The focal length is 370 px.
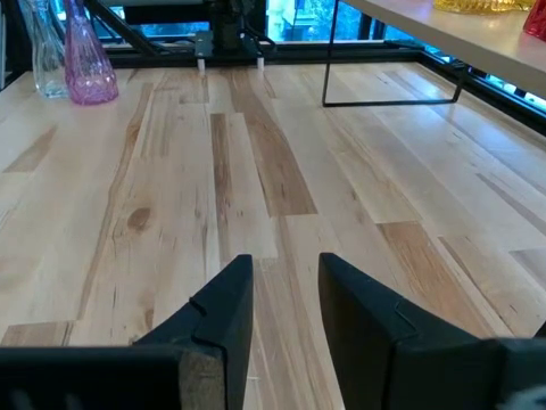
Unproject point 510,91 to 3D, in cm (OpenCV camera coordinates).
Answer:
(34.3, -16.4, 55.2)

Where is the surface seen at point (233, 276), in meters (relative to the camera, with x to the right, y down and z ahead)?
(-0.009, 0.017, 0.087)

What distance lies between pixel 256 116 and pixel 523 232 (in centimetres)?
32.2

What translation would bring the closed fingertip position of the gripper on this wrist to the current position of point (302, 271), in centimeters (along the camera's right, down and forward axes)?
(1.7, 2.9, 16.0)

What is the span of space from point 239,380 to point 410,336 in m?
0.037

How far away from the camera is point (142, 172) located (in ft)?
1.213

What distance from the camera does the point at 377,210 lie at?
0.334 metres

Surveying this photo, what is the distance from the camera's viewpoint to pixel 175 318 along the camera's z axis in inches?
2.61

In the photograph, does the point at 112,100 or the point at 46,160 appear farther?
the point at 112,100

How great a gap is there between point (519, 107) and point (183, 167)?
0.463 m

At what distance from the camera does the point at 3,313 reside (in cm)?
22.4

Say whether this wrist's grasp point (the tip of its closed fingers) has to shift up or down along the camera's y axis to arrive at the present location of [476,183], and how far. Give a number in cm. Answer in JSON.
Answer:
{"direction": "up", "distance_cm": 4.0}

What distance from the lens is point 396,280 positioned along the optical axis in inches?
10.50

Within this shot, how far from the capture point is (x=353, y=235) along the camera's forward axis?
0.999 ft

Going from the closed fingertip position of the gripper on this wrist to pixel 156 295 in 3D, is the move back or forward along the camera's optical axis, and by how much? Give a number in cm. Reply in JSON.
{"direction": "forward", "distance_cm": 13.4}

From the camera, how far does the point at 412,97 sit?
0.570m

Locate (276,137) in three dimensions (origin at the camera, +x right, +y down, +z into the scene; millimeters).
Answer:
(4, -82, 447)

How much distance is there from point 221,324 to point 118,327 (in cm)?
18.8

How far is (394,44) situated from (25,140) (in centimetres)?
67.5

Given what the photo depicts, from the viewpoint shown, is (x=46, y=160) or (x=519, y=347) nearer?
(x=519, y=347)

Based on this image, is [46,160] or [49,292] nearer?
[49,292]

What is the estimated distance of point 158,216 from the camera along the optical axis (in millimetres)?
312

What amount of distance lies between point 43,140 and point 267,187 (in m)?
0.279

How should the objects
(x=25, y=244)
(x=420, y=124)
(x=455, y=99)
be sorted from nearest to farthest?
(x=25, y=244)
(x=420, y=124)
(x=455, y=99)

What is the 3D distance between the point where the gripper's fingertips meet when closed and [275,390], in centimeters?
11.9

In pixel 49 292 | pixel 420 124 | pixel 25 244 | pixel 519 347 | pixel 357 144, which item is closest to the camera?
pixel 519 347

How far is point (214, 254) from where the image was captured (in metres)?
0.279
